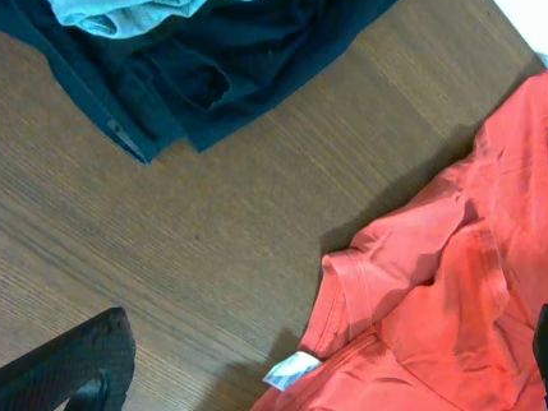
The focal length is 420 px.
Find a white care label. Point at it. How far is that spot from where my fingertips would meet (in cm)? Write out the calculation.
Where the fingertips would meet: pixel (332, 328), depth ~ 9.5 cm
White care label: pixel (300, 364), depth ~ 32.0 cm
Forward = object depth - fingertip depth = 32.0 - 9.5 = 22.5 cm
Right of the fingertips ~ -2.7 cm
Down from the fingertips ~ 10.8 cm
Distance = sqrt(forward**2 + right**2 + down**2) = sqrt(22.5**2 + (-2.7)**2 + 10.8**2) = 25.1 cm
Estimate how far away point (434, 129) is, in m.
0.38
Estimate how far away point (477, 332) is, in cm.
38.3
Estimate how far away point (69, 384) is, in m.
0.07
